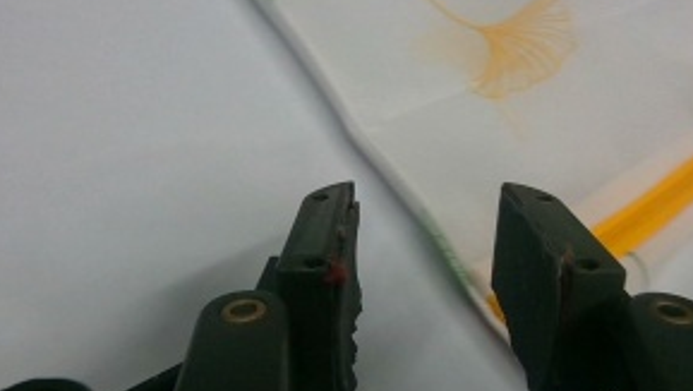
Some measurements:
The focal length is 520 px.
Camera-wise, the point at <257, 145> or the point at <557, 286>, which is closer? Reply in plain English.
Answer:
The point at <557, 286>, by the look of it.
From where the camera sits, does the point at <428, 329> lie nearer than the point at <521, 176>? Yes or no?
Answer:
yes
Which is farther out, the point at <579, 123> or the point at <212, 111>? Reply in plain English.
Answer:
That's the point at <579, 123>.
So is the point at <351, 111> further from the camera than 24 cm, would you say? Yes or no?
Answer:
no
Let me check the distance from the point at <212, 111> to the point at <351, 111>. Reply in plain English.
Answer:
About 4.6 cm, straight-line.
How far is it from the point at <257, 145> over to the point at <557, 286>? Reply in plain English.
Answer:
Roughly 11.3 cm.
